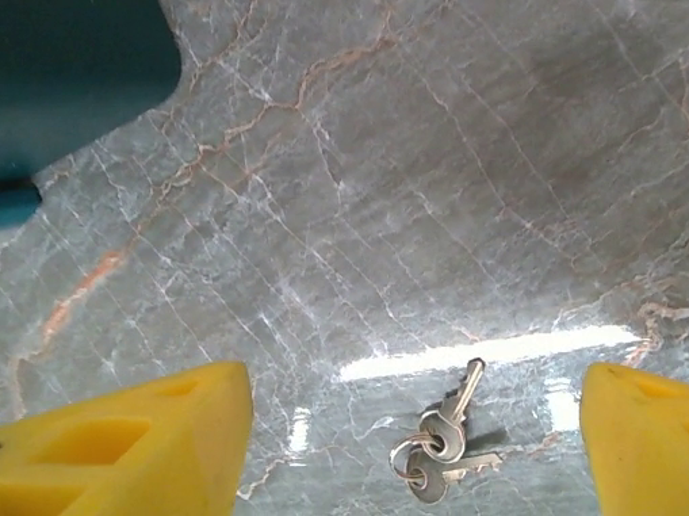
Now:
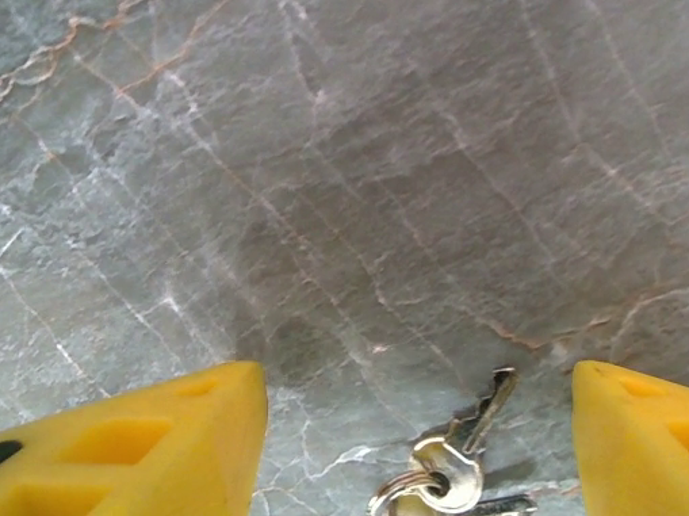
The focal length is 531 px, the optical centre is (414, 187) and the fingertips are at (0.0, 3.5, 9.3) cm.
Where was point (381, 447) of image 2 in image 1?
[400, 418]
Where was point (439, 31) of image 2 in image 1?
[407, 141]
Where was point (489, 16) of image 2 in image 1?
[437, 130]
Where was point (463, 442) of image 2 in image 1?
[451, 413]
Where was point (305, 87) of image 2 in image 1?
[332, 179]
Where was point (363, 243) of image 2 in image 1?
[375, 276]
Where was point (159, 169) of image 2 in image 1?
[251, 234]
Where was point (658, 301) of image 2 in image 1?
[573, 313]
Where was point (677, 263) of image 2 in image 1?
[582, 286]
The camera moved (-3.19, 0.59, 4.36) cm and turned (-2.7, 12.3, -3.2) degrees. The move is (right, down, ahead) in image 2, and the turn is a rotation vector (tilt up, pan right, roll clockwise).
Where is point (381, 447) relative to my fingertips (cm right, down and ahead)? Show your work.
Match in image 1: (400, 418)
Lens distortion: small
With the camera's turn undone = (400, 418) rotated by (2.7, -12.3, 3.2) degrees = (272, 391)
Shift in x = 272 − 381 = -109 px
Pixels from centre = 272 − 414 = -142 px
Depth = (focal length × move right − pixels from centre × move ahead) ÷ shift = (531 × (-3.19) − (-142) × 4.36) ÷ (-109) = (-1693.89 − (-619.12)) ÷ (-109) = -1074.77 ÷ (-109) = 9.9 cm
Right of the camera = (x − centre x) × depth ÷ focal length = (381 − 414) × 9.9 ÷ 531 = -0.6 cm
Down from the camera = (y − centre y) × depth ÷ focal length = (447 − 187) × 9.9 ÷ 531 = 4.8 cm
From the fingertips = (right, down, depth) − fingertips = (-0.6, 4.8, 9.9) − (0.0, 3.5, 9.3) = (-0.6, 1.3, 0.6) cm
Would the fingertips close on that exact spot? maybe
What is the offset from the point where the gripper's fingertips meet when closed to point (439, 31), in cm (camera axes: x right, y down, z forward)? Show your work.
Match in image 1: (407, 141)
Lens distortion: small
With the camera's turn undone = (407, 141) rotated by (2.7, -12.3, 3.2) degrees = (294, 110)
Shift in x = 294 − 439 = -145 px
Pixels from centre = 294 − 414 = -120 px
Depth = (focal length × move right − pixels from centre × move ahead) ÷ shift = (531 × (-3.19) − (-120) × 4.36) ÷ (-145) = (-1693.89 − (-523.2)) ÷ (-145) = -1170.69 ÷ (-145) = 8.1 cm
Right of the camera = (x − centre x) × depth ÷ focal length = (439 − 414) × 8.1 ÷ 531 = 0.4 cm
Down from the camera = (y − centre y) × depth ÷ focal length = (31 − 187) × 8.1 ÷ 531 = -2.4 cm
From the fingertips = (right, down, depth) − fingertips = (0.4, -2.4, 8.1) − (0.0, 3.5, 9.3) = (0.4, -5.9, -1.2) cm
Would the fingertips close on that exact spot? no
